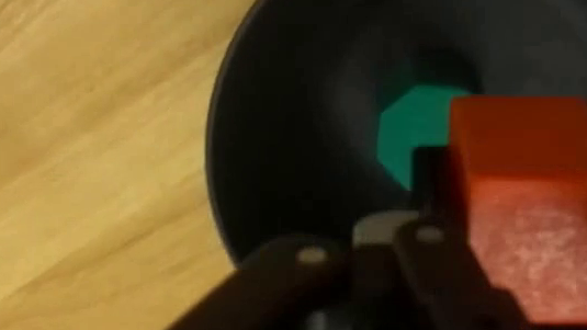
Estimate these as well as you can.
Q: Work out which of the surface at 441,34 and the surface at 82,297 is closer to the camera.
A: surface at 441,34
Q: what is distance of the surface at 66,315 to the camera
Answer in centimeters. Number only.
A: 35.8
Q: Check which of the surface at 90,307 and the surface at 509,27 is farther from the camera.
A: surface at 90,307
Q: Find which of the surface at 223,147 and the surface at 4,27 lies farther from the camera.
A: surface at 4,27
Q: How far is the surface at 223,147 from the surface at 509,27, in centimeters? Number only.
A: 11.2
